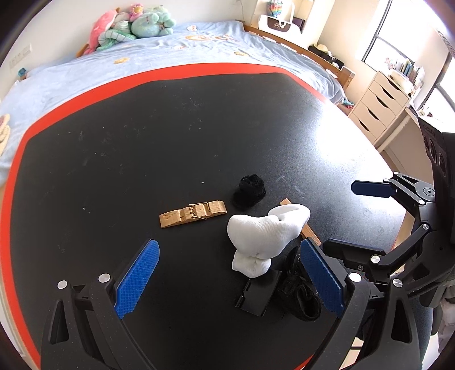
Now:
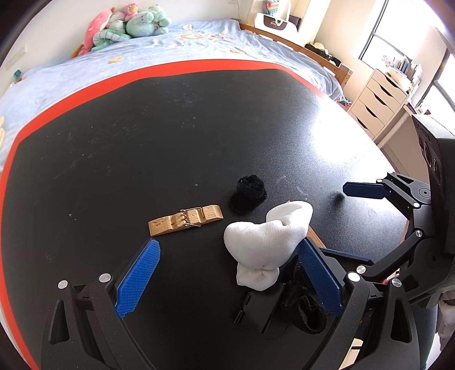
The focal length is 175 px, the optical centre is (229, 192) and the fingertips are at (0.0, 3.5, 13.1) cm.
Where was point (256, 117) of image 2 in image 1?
[257, 121]
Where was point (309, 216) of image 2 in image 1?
[305, 216]
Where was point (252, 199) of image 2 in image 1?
[252, 196]
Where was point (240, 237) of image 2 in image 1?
[240, 227]
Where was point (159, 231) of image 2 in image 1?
[169, 223]
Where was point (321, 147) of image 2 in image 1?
[321, 148]
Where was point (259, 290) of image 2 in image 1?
[253, 277]
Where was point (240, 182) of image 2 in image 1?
[242, 181]
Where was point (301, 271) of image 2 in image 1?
[299, 263]
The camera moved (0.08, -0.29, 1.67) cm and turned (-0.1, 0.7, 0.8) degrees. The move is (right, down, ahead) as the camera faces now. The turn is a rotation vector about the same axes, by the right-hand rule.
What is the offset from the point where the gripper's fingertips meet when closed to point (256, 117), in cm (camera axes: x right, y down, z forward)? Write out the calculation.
Match in image 1: (257, 121)
Lens distortion: small
Without the rotation = (257, 121) rotated by (0.1, -0.7, -0.8) degrees = (254, 120)
Disparity in y = 120 - 117 = 3 px, too small to triangulate
Depth by eye ≈ 22.2 cm
Right of the camera ≈ 3.6 cm
Down from the camera ≈ -10.3 cm
Offset = (right, down, depth) - fingertips = (3.6, -10.3, 22.2) - (0.0, 3.5, 13.1) = (3.6, -13.8, 9.1) cm
Between the fingers? no
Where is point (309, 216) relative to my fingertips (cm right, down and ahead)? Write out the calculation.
Match in image 1: (305, 216)
Lens distortion: small
Without the rotation = (305, 216) rotated by (0.1, -0.7, -0.8) degrees = (303, 215)
Disparity in x = 303 - 309 = -6 px, too small to triangulate
Depth by eye ≈ 11.1 cm
Right of the camera ≈ 5.5 cm
Down from the camera ≈ 1.6 cm
Offset = (right, down, depth) - fingertips = (5.5, 1.6, 11.1) - (0.0, 3.5, 13.1) = (5.5, -1.9, -2.0) cm
Between the fingers? no
